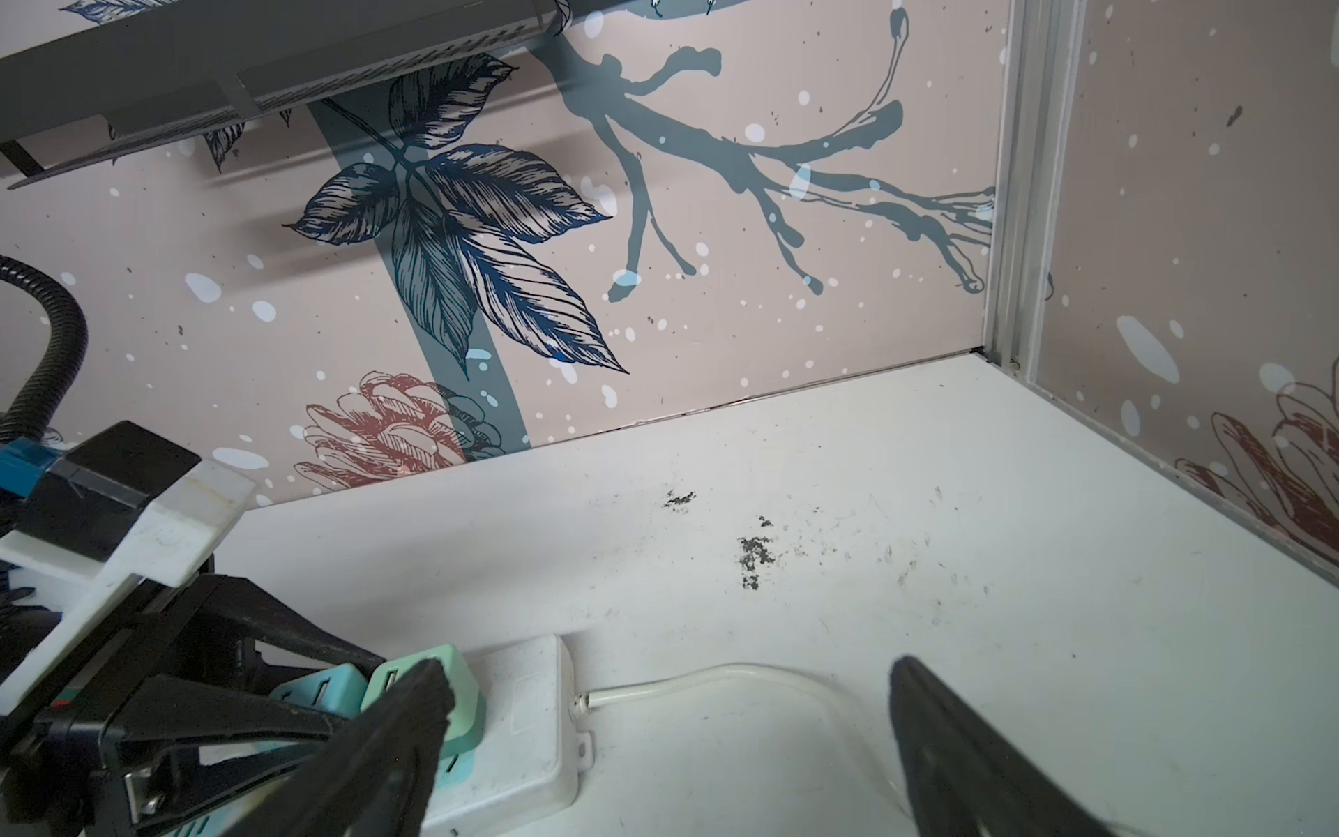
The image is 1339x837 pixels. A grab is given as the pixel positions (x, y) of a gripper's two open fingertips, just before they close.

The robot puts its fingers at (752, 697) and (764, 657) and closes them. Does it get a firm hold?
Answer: Yes

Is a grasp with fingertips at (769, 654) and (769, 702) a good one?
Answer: Yes

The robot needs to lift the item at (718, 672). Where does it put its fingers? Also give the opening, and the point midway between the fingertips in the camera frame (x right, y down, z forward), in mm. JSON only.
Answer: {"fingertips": [[736, 632], [740, 726]], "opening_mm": 52, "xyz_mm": [40, 140, 265]}

